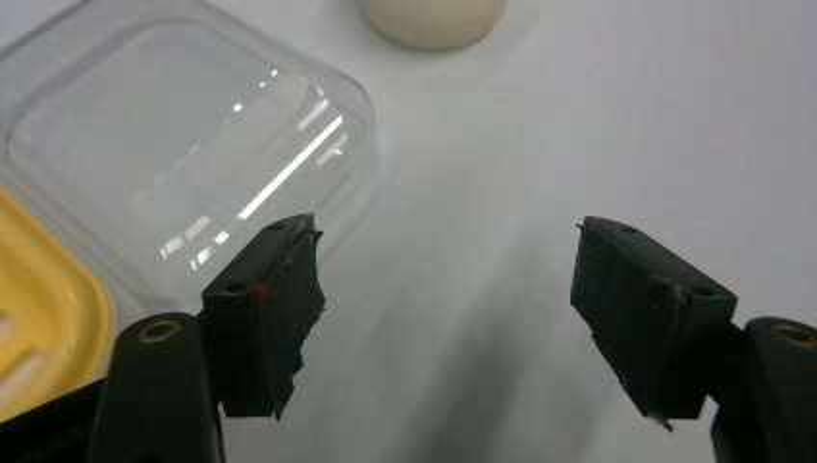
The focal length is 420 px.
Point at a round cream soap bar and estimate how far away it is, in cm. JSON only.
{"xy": [426, 24], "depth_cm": 15.9}
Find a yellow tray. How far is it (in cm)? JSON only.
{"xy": [54, 371], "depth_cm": 9.2}
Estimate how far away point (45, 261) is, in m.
0.103
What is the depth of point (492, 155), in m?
0.157
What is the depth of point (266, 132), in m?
0.163
